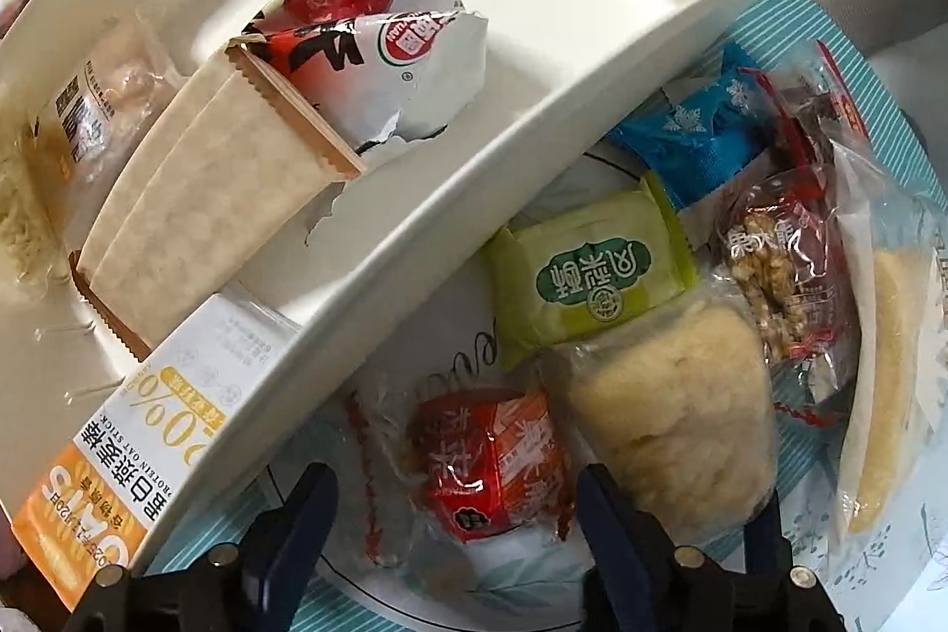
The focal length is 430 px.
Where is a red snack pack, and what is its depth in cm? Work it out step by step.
Location: (490, 457)
Edge pixels: (425, 474), (560, 447)
Size in pixels = √((560 - 425)² + (474 - 447)²) = 138 px
Real size ≈ 3.9 cm
Depth = focal length · real size / size in pixels = 430 · 3.9 / 138 = 12.2 cm
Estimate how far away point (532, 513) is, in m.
0.111
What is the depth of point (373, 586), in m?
0.149
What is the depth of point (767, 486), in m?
0.102
